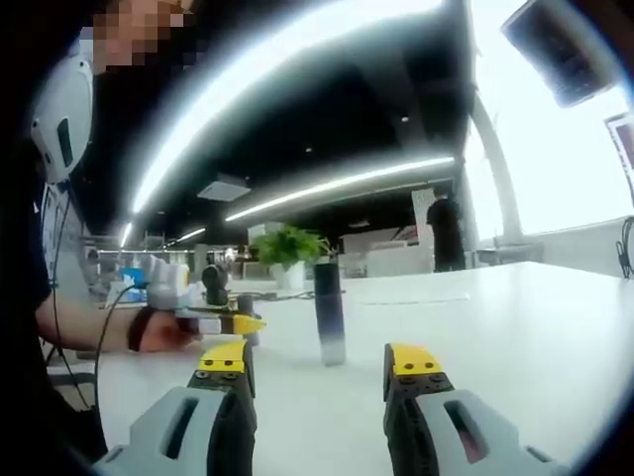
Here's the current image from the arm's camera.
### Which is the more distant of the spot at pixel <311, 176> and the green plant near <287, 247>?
The spot at pixel <311, 176>

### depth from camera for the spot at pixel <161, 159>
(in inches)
Around 84.4 inches

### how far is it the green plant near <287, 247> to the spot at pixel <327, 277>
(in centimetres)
Around 73.7 centimetres

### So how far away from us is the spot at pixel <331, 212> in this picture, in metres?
Around 5.002 metres

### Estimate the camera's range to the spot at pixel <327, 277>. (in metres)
Around 0.226 metres

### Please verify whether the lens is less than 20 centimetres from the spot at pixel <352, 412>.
Yes

